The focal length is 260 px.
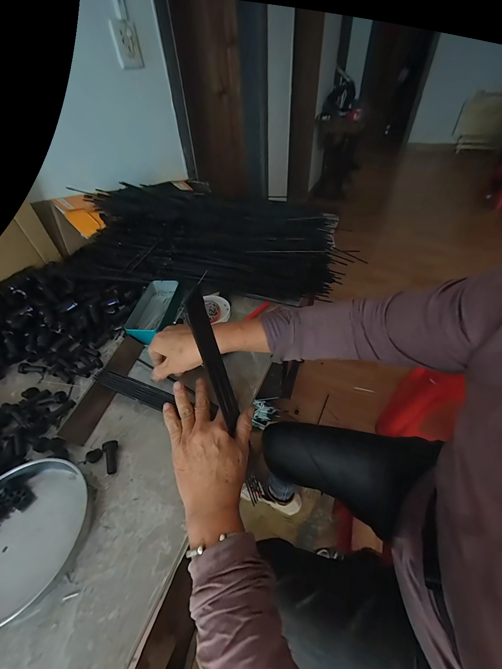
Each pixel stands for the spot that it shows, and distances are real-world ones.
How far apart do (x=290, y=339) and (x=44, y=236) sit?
67.7 cm

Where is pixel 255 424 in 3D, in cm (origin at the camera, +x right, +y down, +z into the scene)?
(2.2, 40.6, 118.0)

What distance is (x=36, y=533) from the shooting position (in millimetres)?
291

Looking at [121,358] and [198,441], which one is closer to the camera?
[198,441]

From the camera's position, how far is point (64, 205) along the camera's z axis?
0.66 m

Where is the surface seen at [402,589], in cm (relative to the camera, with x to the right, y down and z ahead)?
(20.1, 33.9, 34.9)

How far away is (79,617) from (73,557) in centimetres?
4.9

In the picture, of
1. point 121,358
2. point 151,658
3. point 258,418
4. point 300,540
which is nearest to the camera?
point 121,358

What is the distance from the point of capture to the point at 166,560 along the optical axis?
266 millimetres

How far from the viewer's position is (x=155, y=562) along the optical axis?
265mm

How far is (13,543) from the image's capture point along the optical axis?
0.947 feet

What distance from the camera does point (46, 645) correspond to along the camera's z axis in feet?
0.76

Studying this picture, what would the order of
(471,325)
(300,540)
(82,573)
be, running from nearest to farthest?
(471,325)
(82,573)
(300,540)

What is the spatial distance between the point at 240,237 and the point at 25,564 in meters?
0.60

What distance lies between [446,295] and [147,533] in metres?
0.38

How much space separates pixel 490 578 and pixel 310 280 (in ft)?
1.56

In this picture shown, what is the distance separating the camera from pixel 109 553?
10.70 inches

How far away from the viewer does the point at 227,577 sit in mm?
217

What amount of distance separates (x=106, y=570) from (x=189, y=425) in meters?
0.15

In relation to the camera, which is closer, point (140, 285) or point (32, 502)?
point (32, 502)

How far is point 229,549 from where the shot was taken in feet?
0.76

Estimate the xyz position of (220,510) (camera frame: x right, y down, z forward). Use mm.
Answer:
(-30, 172, 258)

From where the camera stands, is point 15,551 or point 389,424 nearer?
point 15,551
